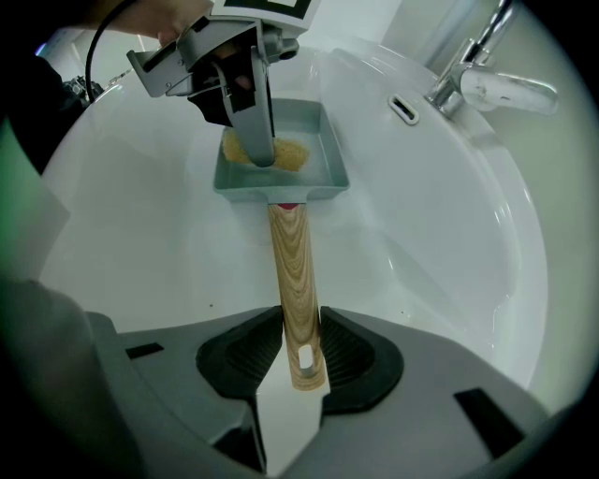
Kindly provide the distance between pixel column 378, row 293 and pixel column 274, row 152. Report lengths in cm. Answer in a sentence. Measured point to point, pixel column 378, row 293 and pixel column 274, row 152 are 21.0cm apart.
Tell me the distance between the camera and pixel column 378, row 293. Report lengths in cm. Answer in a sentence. In camera coordinates, pixel column 378, row 293 has a depth of 16.3cm.
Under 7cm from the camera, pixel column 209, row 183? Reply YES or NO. NO
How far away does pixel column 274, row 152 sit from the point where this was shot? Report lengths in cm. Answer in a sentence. The camera is separated from pixel column 274, row 152 by 13.9cm.
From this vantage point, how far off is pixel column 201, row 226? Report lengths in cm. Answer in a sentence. The depth of pixel column 201, row 226 is 15.5cm.
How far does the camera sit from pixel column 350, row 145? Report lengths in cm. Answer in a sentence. From where the picture was taken, pixel column 350, row 145 is about 19.9cm away.
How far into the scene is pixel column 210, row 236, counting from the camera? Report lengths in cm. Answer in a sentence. By my estimate, pixel column 210, row 236 is 15.4cm from the camera.
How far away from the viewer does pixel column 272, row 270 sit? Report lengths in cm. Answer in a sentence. Relative to the camera, pixel column 272, row 270 sits at a depth of 15.3cm.
